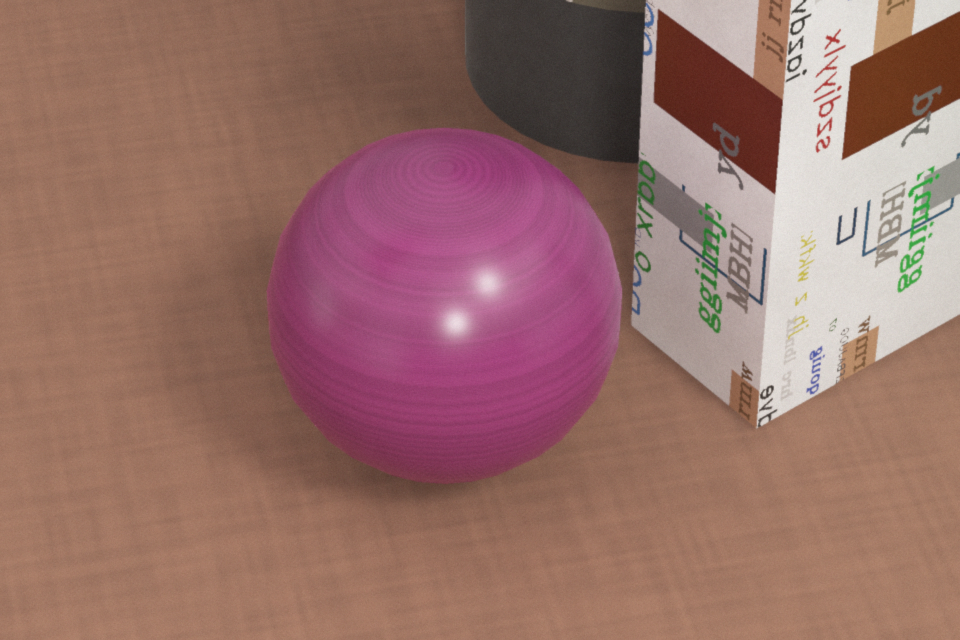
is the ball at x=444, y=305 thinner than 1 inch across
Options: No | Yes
No
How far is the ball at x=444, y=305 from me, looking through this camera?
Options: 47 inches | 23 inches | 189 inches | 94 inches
23 inches
